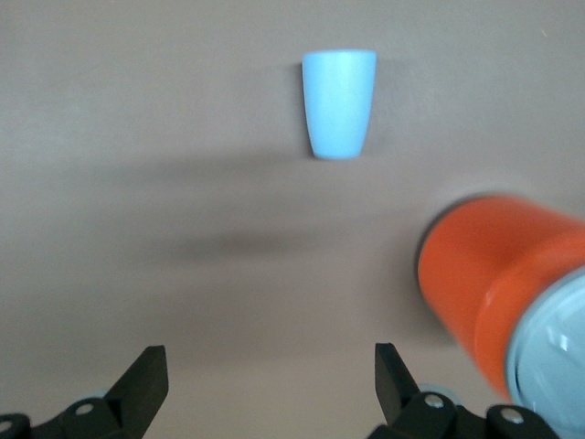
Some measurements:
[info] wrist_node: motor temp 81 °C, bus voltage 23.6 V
### How far is the big orange can at (484, 283) to the cup at (338, 103) (millimetres)? Tell me briefly.
Around 218mm.

### Ranking the big orange can at (484, 283) and the cup at (338, 103) by distance from the camera, which comes out farther? Answer in a sentence.
It's the cup.

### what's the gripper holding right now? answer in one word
nothing

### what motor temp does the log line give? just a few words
81 °C

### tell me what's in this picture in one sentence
a light blue cup-shaped object and an orange container with a pale blue end sit on a plain grey surface, with two black gripper fingers at the bottom edge.

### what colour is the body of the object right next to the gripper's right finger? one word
orange

